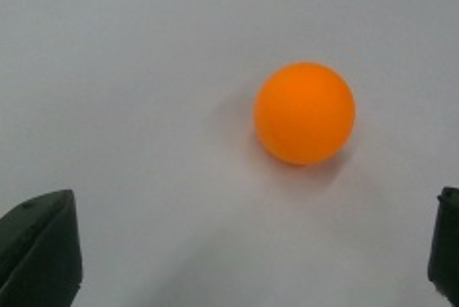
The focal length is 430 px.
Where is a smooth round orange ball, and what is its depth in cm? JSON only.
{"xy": [305, 108], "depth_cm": 15.3}
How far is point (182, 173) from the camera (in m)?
0.170
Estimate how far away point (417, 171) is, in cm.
18.7
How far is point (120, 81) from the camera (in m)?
0.194
